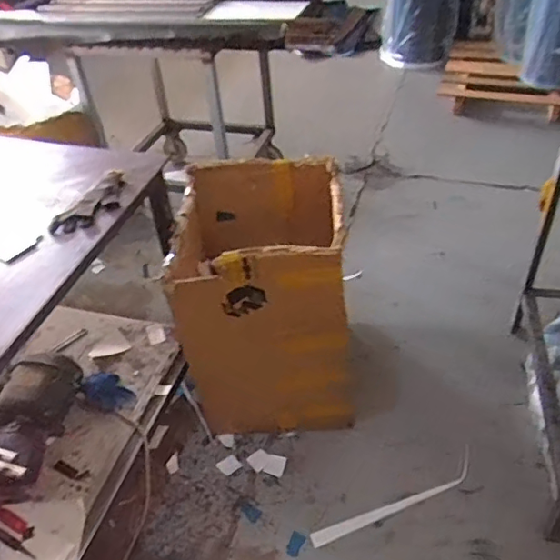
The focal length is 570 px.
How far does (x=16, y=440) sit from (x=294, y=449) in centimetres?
73.5

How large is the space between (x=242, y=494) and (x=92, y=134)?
160.6 cm

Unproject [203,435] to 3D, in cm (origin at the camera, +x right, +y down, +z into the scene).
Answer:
(-23.1, 46.5, 172.0)

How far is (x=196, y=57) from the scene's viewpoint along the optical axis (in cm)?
213.9

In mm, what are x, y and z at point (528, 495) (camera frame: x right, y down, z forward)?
(651, 563, 1500)

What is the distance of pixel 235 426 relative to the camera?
172.7 cm

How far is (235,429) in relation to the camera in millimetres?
1732

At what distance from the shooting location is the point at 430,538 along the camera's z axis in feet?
4.671

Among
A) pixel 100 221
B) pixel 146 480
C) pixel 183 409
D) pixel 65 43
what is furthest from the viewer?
pixel 65 43

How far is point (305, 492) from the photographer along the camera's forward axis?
154.3 cm

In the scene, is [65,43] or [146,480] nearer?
[146,480]

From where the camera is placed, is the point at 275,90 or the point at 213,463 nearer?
the point at 213,463

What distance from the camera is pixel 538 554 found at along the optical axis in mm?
1387

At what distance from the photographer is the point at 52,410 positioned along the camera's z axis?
4.957 ft

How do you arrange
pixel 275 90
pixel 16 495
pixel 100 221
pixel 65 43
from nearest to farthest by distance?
1. pixel 100 221
2. pixel 16 495
3. pixel 65 43
4. pixel 275 90

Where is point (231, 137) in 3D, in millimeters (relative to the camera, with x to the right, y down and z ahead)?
(-237, -693, 2791)

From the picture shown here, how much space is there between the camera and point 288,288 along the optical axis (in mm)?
1354

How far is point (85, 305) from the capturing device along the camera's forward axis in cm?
234.9

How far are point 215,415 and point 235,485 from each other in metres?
0.219

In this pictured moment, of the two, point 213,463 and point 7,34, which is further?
point 7,34

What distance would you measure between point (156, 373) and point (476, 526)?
0.946 metres

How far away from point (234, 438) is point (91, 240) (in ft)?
2.651

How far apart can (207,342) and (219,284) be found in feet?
0.744
